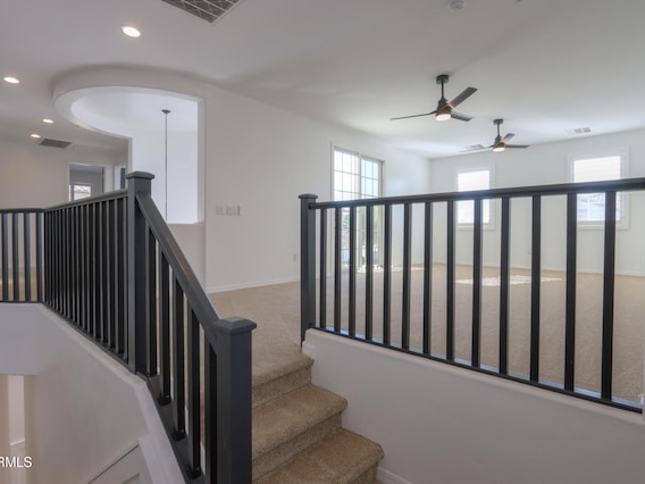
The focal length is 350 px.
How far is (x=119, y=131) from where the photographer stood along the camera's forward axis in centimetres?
540

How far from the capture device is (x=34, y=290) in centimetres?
409

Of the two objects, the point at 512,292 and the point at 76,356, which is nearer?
the point at 76,356

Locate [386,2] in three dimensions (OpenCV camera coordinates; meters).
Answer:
(0.51, -1.89, 2.79)

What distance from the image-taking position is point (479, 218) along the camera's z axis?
5.67 feet

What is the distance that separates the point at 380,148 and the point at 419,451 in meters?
6.22

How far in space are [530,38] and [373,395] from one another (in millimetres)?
3511

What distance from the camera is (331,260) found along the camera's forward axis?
236 inches

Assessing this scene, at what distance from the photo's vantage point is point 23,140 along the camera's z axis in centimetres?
639

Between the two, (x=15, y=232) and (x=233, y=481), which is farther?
(x=15, y=232)

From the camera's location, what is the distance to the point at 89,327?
2140mm

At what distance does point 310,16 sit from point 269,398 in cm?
297

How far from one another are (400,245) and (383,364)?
578 cm

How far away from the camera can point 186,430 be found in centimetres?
158

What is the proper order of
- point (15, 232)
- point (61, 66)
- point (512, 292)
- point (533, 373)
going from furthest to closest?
point (512, 292) > point (61, 66) > point (15, 232) > point (533, 373)

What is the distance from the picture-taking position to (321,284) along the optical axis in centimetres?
227

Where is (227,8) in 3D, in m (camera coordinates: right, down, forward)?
(-0.77, -1.89, 2.81)

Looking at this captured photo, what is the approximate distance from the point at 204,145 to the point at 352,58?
2.00 m

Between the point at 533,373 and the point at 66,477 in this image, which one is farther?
the point at 66,477

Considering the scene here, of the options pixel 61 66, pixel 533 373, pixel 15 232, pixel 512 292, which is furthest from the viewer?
pixel 512 292

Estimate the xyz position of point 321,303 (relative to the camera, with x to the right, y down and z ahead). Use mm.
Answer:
(-6, 431, 2440)

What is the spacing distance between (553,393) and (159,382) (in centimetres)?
173

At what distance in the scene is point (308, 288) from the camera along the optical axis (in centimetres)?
248
